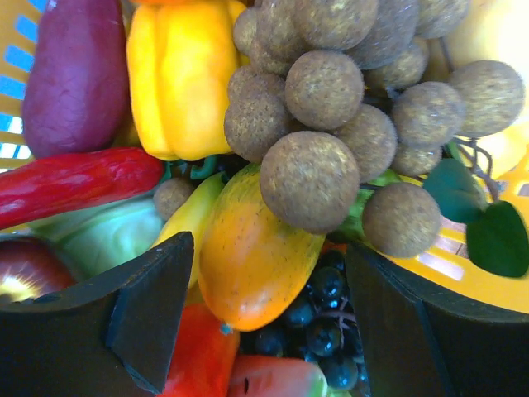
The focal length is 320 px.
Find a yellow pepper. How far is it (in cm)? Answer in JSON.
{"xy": [184, 58], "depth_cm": 13.7}
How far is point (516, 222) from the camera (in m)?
0.12
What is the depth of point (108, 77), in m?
0.16
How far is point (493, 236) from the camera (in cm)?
12.0
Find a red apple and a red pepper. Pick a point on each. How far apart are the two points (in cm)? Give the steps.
Red apple: pixel (34, 272), depth ≈ 14.2 cm
Red pepper: pixel (54, 185), depth ≈ 14.7 cm
Gap across the image ≈ 3.9 cm
Depth gap = 14.7 - 14.2 = 0.5 cm
Straight-line distance = √(gap across the image² + depth gap²) = √(3.9² + 0.5²) = 3.9 cm
